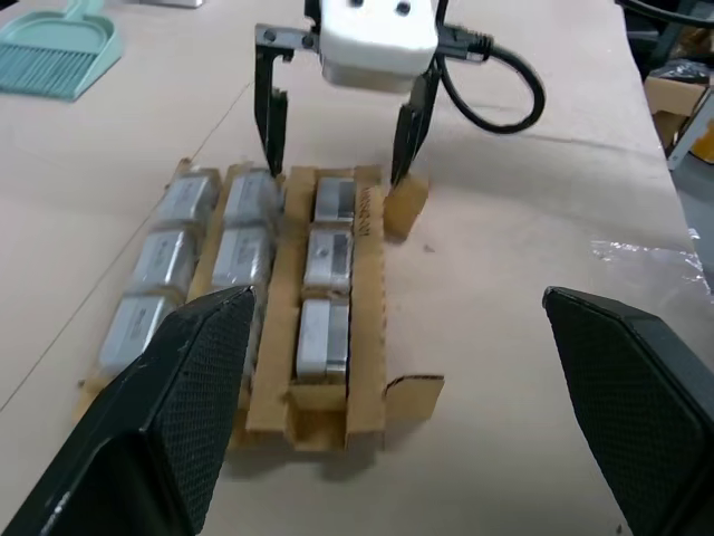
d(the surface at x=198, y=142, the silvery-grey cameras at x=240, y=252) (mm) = 189
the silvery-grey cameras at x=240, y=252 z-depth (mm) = 243
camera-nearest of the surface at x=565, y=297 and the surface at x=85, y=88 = surface at x=565, y=297
